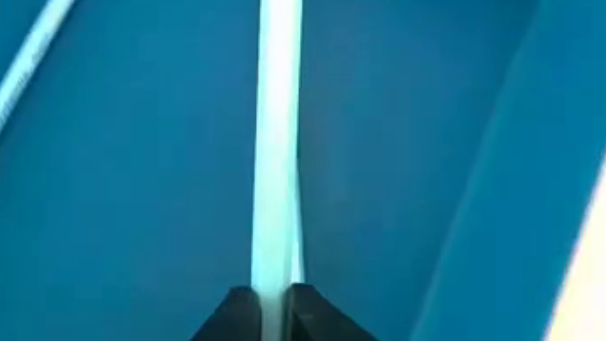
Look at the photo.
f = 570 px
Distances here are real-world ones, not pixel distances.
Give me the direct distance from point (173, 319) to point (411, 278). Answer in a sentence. My estimate is 3.1 in.
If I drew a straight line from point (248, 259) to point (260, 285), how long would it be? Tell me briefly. 3.5 in
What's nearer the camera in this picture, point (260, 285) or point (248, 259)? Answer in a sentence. Point (260, 285) is the nearer one.
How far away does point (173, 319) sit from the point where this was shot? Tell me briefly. Roughly 7.1 in from the viewpoint.
